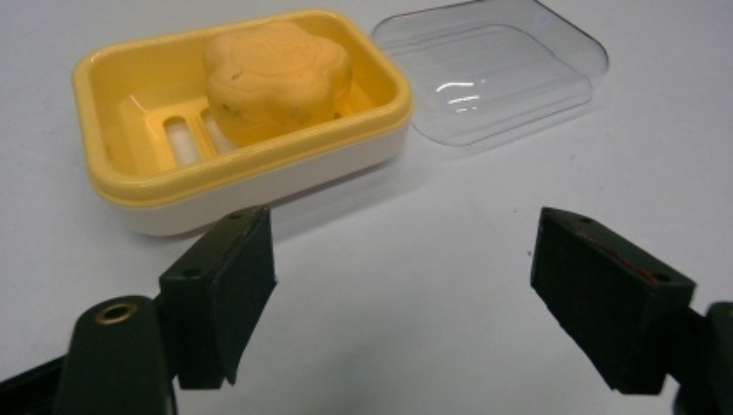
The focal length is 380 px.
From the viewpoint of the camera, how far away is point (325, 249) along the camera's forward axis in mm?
155

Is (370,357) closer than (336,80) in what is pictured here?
Yes

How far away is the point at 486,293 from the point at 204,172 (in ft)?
0.378

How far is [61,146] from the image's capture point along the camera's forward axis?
0.579ft

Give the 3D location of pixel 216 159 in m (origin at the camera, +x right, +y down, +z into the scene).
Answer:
(-0.053, -0.017, 0.131)

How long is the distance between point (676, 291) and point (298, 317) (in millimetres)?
111

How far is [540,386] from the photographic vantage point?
0.426 ft

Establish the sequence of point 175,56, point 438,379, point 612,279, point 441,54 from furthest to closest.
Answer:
point 441,54 > point 175,56 > point 438,379 > point 612,279

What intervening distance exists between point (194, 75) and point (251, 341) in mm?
132

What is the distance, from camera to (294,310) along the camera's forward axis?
13.9 centimetres

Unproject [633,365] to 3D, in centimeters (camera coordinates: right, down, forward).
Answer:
(4.8, 2.8, 6.6)

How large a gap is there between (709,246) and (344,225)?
0.551 feet

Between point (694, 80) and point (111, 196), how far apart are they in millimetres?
344

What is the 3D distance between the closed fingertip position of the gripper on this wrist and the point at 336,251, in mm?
48

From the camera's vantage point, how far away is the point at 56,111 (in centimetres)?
18.9

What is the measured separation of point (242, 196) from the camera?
0.145m

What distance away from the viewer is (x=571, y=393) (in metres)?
0.129

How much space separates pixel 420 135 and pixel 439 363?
115 millimetres

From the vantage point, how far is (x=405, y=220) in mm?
167

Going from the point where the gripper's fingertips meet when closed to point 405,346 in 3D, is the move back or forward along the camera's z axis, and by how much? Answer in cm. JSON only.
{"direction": "forward", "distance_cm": 2.1}

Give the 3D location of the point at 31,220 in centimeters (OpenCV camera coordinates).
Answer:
(-13.7, 0.5, 15.2)

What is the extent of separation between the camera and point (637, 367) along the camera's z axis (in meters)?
0.066

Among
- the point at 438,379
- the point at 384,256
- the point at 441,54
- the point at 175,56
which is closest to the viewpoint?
the point at 438,379

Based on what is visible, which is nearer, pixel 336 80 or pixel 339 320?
pixel 339 320

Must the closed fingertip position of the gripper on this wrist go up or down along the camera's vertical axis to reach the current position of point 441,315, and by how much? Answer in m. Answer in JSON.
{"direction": "down", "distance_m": 0.033}

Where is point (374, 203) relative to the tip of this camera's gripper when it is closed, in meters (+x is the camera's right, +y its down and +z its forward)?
(-0.006, -0.010, 0.057)
